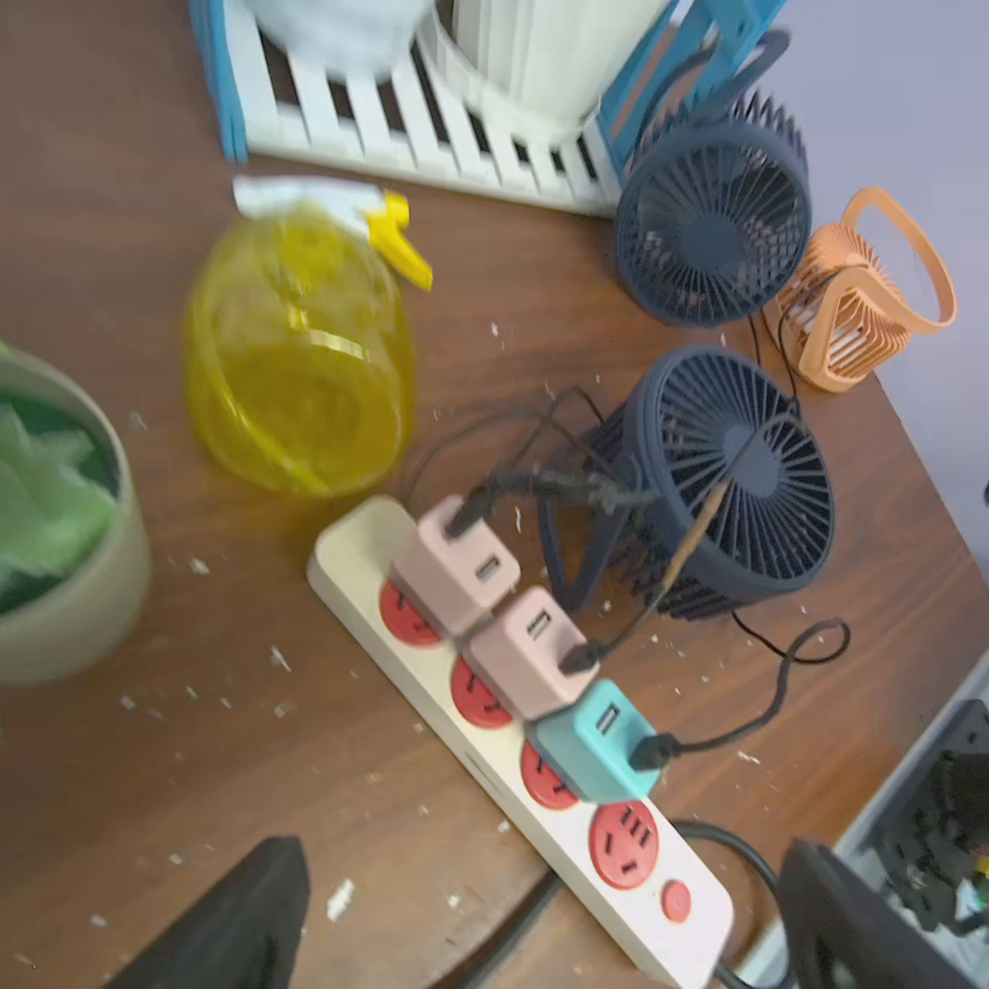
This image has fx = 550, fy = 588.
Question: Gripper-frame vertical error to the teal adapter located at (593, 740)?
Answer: down 2.8 inches

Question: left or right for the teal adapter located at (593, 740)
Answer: right

